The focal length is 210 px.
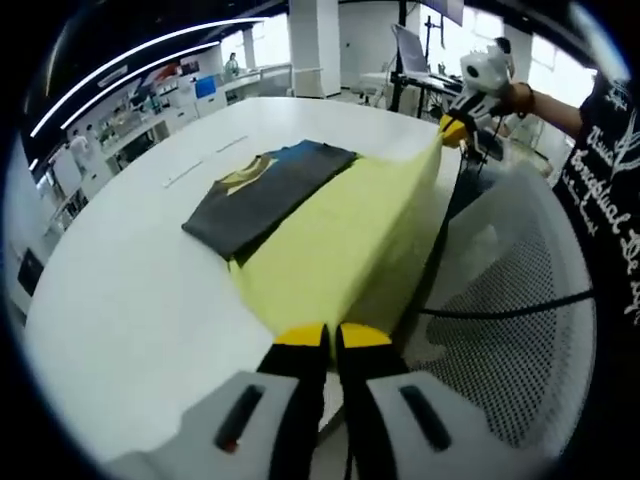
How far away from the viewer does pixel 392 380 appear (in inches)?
2.39

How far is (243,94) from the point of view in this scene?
227.1 centimetres

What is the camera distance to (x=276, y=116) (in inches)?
26.34

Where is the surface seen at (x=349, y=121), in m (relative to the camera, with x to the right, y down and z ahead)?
(0.061, -0.363, 0.591)

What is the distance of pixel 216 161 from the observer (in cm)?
47.5

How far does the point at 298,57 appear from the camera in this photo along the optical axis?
3.037 m

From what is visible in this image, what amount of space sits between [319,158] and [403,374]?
418 millimetres

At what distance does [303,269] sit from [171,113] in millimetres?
2448

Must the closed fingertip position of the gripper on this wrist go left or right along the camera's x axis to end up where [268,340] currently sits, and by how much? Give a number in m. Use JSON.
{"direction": "left", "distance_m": 0.062}

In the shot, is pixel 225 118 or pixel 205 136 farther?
pixel 225 118

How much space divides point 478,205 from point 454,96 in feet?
1.939

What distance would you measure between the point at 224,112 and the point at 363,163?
0.902 m

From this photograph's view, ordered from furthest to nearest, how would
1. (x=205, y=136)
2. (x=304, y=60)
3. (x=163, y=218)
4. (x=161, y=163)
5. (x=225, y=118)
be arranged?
(x=304, y=60) → (x=225, y=118) → (x=205, y=136) → (x=161, y=163) → (x=163, y=218)

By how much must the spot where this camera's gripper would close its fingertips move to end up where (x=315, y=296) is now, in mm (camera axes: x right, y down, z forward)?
(-12, 10, 86)

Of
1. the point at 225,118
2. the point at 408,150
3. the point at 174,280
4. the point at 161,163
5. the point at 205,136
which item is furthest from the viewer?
the point at 225,118

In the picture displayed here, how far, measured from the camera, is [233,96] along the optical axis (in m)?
2.238

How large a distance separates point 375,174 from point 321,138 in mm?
220

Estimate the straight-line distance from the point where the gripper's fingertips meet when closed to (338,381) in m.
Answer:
0.097

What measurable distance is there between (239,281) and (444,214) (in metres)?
0.322

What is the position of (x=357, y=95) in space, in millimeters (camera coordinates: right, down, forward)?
(558, -2869, 3561)

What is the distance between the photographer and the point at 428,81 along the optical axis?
0.597m

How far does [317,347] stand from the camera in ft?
0.296

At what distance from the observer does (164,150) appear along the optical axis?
62.6 centimetres

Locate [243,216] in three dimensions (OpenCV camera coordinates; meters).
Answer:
(-0.136, -0.033, 0.312)

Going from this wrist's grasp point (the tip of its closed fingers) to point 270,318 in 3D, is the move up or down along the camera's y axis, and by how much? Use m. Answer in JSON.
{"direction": "down", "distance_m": 0.035}

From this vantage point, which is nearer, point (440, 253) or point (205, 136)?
point (440, 253)

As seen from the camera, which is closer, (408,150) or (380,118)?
(408,150)
